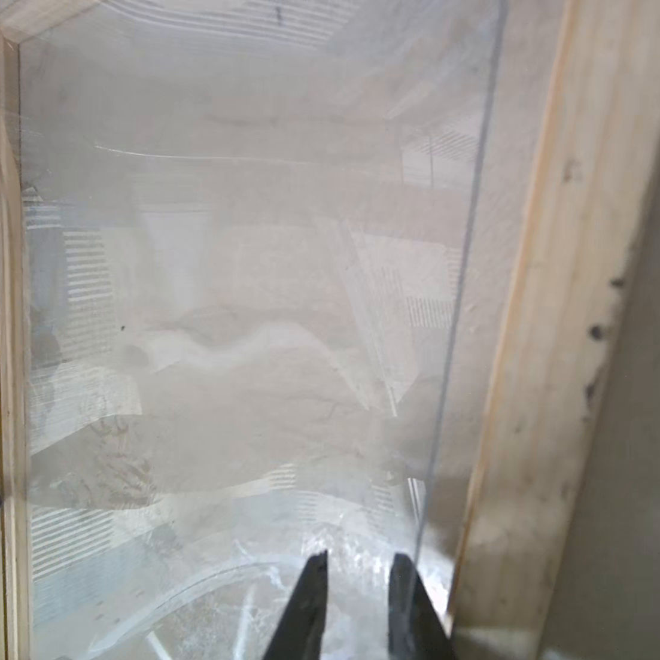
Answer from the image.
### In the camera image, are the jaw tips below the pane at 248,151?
Yes.

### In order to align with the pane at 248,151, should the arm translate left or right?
Left, that's it.

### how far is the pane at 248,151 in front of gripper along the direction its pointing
About 3.2 inches.

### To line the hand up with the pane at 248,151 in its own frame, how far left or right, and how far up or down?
It's 1.3 inches left and 3.3 inches up.

